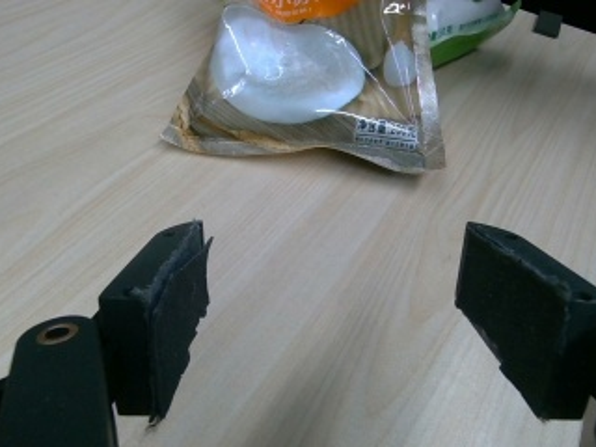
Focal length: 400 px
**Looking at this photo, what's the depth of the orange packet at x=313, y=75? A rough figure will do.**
0.22 meters

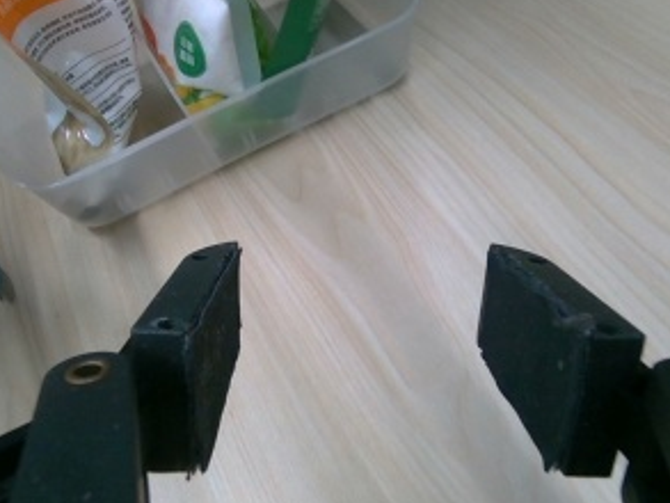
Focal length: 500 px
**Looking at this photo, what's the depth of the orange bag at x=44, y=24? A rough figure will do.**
0.22 meters

